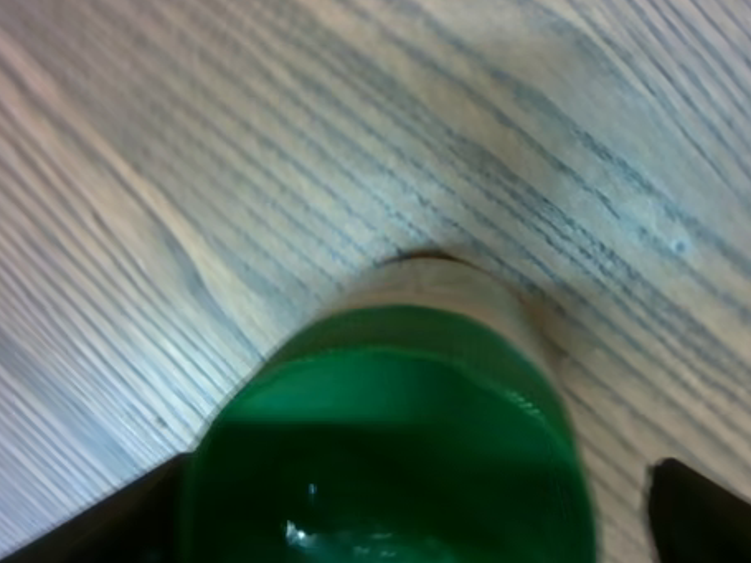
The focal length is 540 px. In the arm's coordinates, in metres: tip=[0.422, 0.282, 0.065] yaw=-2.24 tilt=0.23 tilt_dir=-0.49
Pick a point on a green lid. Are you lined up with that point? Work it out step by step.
Green lid: pixel (383, 469)
Spot straight below the gripper: (431, 483)
Gap right in the image: about -0.005 m
Gap up in the image: about 0.015 m
Image right, in the arm's axes = (cos(yaw), sin(yaw)) = (cos(-2.24), sin(-2.24)) = (-0.620, -0.784)
Image up, in the arm's axes = (-sin(yaw), cos(yaw)) = (0.784, -0.620)
Move = gap right * image right + gap up * image up = -0.005 * (-0.620, -0.784) + 0.015 * (0.784, -0.620) = (0.015, -0.005) m
Goal = tip + move = (0.422, 0.282) + (0.015, -0.005) = (0.437, 0.277) m
Length of the move = sqrt(0.015^2 + (-0.005)^2) = 0.016 m
Lined up (within 0.02 m)? 0.016 < 0.02, so yes
